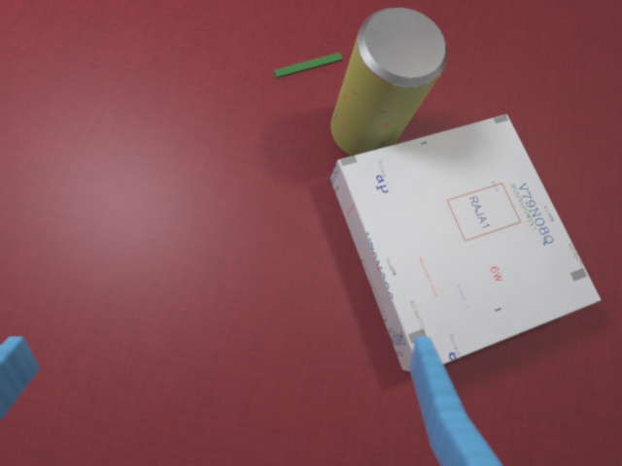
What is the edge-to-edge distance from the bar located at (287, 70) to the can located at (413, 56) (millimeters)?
49
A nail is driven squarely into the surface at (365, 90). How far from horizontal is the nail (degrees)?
0
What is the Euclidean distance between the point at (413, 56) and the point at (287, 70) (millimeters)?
162
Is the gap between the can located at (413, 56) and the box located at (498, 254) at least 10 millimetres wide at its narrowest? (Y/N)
N.
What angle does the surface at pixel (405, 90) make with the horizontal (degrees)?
89
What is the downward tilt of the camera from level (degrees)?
73
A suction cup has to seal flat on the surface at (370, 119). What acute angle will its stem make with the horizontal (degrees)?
0
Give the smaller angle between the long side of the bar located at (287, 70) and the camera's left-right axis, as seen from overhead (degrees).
22
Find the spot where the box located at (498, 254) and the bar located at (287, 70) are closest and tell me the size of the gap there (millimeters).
118
